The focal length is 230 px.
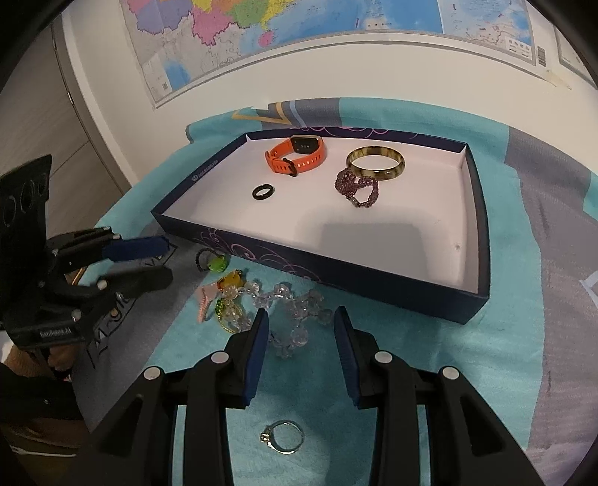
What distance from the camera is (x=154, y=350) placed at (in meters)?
0.141

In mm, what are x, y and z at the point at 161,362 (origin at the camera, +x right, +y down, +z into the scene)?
(-102, 76, 134)

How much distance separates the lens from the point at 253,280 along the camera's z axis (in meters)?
0.163

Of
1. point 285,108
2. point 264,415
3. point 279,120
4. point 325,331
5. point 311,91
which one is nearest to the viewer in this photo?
point 264,415

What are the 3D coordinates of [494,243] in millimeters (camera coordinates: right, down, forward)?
(150, -11, 129)

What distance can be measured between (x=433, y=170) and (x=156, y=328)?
0.299 meters

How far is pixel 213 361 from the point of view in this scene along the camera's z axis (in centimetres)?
7.3

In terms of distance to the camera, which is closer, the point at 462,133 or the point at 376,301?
the point at 376,301

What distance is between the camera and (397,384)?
0.198 feet

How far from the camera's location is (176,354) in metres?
0.136

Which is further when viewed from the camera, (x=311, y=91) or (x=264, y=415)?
(x=311, y=91)

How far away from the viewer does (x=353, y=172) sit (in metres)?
0.210

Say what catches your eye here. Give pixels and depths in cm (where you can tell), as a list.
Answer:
- tortoiseshell bangle (375, 162)
- pink clip (204, 298): 15.9 cm
- orange watch (295, 157)
- clear bead bracelet (295, 310)
- shallow navy tray (299, 261): 13.6 cm
- yellow charm (231, 280): 15.6 cm

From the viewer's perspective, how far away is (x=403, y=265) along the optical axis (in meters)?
0.140

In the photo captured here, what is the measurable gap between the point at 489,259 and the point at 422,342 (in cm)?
5.9

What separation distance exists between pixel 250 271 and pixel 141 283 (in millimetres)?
80

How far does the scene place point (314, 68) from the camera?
0.272 meters

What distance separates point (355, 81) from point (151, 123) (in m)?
0.747
